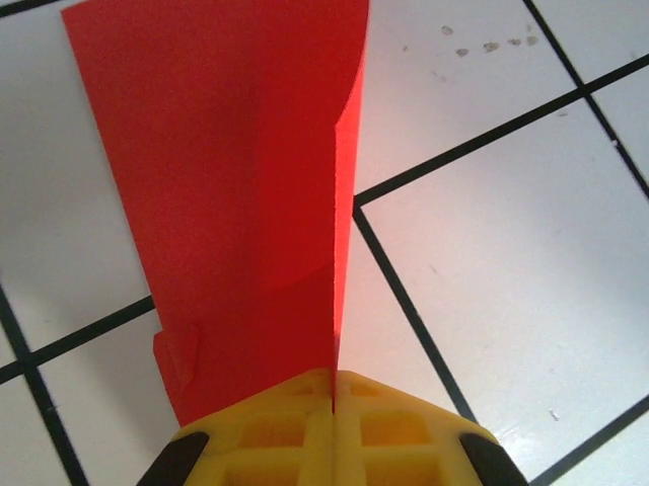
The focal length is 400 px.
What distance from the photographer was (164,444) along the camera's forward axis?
10.6cm

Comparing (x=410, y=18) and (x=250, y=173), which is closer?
(x=250, y=173)

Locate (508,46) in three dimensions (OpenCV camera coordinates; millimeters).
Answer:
(68, -73, 145)

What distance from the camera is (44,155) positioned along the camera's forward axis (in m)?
0.12

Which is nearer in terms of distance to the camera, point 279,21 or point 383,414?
point 383,414

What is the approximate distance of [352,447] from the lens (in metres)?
0.06

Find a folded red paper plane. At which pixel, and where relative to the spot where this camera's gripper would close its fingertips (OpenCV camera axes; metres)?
(233, 182), offset (-0.028, -0.053, 0.026)

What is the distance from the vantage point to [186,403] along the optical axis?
10.8cm

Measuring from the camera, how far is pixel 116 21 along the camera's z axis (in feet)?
0.41

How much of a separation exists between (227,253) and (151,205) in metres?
0.03

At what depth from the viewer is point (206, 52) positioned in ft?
0.41

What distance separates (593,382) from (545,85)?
0.10m

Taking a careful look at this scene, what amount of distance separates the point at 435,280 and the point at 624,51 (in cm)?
12.0

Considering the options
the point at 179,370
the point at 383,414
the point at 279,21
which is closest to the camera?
the point at 383,414

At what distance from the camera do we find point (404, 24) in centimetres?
14.0

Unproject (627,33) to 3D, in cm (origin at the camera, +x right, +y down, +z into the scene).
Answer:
(11.8, -8.2, 15.4)

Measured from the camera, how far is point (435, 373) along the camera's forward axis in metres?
0.12

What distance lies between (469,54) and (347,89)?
0.05 m
